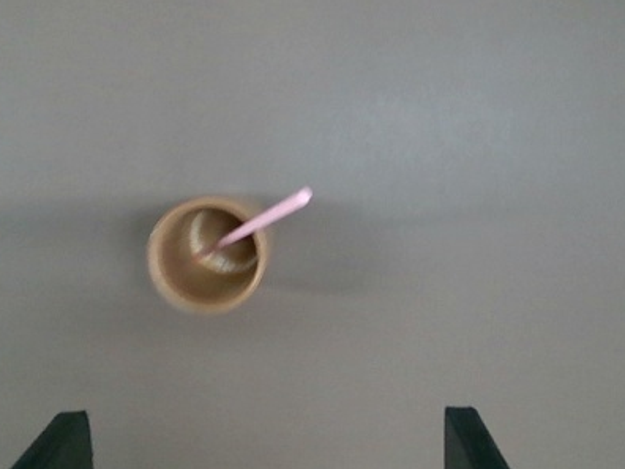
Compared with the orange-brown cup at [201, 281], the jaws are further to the right in the image.
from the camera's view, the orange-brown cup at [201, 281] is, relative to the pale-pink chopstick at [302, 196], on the left.
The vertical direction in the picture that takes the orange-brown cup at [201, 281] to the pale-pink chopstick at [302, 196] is up.
